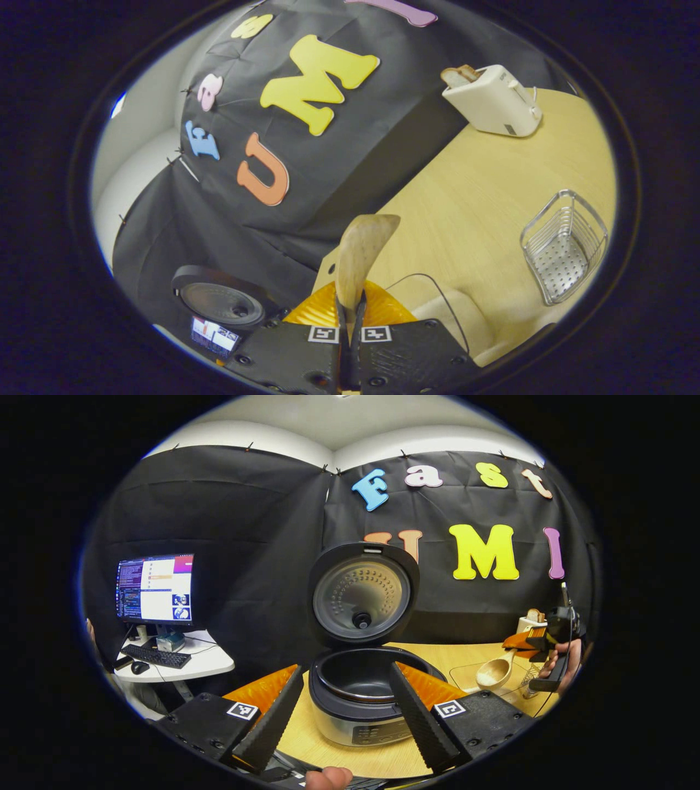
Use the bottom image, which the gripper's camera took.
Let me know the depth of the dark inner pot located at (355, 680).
34.0cm.
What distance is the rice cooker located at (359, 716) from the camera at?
15.3cm.
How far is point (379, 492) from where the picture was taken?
82.1cm.
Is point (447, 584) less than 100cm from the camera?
Yep.
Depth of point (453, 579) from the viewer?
64.6cm.
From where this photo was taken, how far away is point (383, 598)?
32.6cm.
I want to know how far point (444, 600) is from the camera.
66.7cm.
